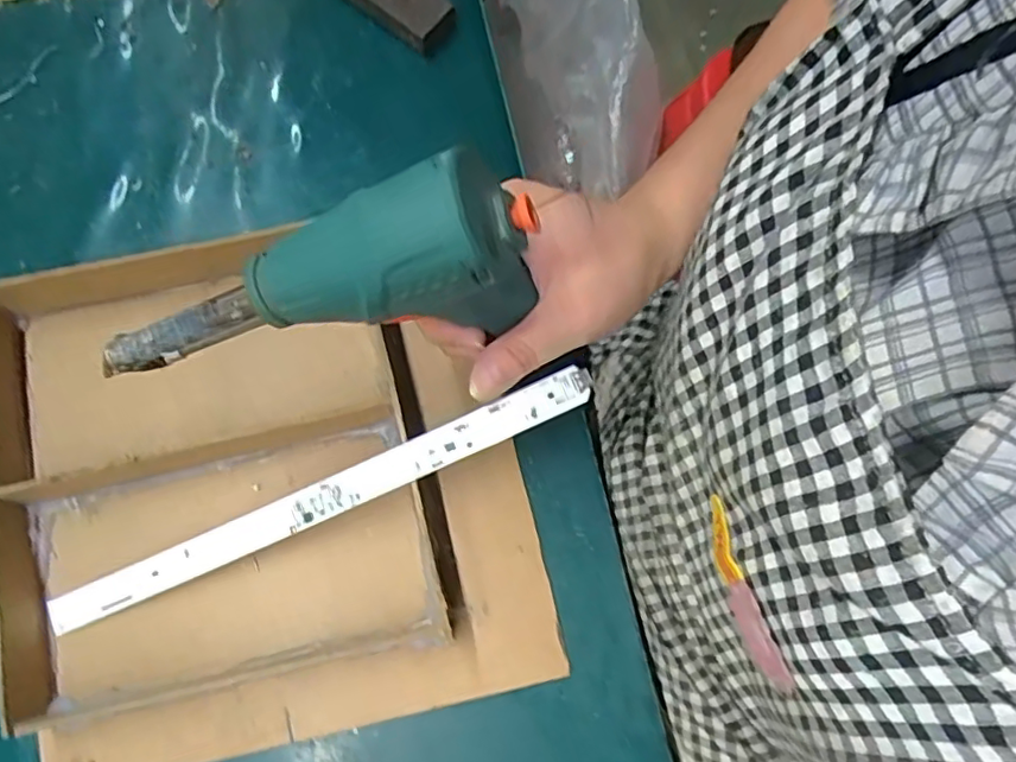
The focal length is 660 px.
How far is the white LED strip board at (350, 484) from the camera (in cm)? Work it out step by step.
Opposite edges: (49, 624), (590, 381)
Physical size ~ 28.2 cm
Size in the image = sqrt((590 - 49)**2 + (624 - 381)**2) = 593 px
Distance from the camera = focal length * physical size / size in the image = 660 * 28.2 / 593 = 31.4 cm
